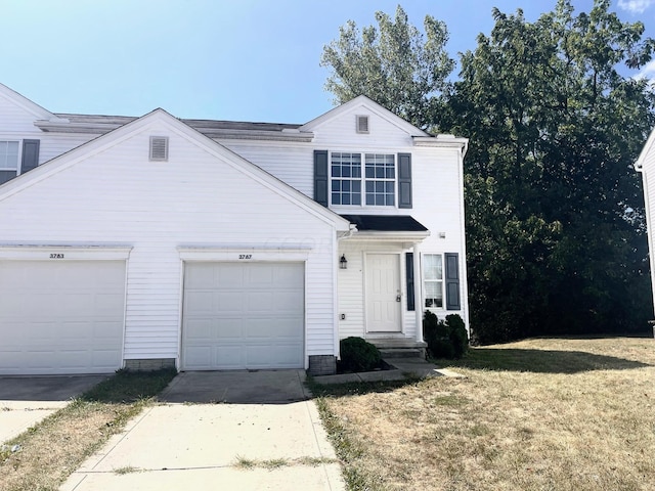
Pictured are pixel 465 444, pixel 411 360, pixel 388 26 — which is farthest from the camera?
pixel 388 26

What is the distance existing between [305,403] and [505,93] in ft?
65.8

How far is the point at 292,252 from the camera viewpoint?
9461mm

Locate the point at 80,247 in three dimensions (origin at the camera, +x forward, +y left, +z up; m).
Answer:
(8.91, 4.86, -0.03)

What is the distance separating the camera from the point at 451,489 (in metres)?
3.90

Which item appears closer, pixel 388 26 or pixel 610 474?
pixel 610 474

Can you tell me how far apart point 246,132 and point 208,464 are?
9789 millimetres

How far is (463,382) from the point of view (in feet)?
26.8

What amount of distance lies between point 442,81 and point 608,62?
8422mm

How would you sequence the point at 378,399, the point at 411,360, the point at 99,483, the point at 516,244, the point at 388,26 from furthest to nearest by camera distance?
1. the point at 388,26
2. the point at 516,244
3. the point at 411,360
4. the point at 378,399
5. the point at 99,483

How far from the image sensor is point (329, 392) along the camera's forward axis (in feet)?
24.5

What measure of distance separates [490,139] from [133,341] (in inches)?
739

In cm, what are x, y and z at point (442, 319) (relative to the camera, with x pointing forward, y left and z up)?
(1291, -328, -211)

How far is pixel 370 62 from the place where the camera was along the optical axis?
2717cm

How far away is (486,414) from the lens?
609cm

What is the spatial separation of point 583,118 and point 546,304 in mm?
9124

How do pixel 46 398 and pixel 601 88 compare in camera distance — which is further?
pixel 601 88

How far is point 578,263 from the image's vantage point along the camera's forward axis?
63.7ft

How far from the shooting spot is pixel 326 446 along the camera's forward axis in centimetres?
498

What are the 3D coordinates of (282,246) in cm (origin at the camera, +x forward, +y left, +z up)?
(946, 93, -1)

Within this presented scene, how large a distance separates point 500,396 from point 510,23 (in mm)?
21296

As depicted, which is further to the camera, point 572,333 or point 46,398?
point 572,333

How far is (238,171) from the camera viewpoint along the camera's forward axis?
31.0 ft
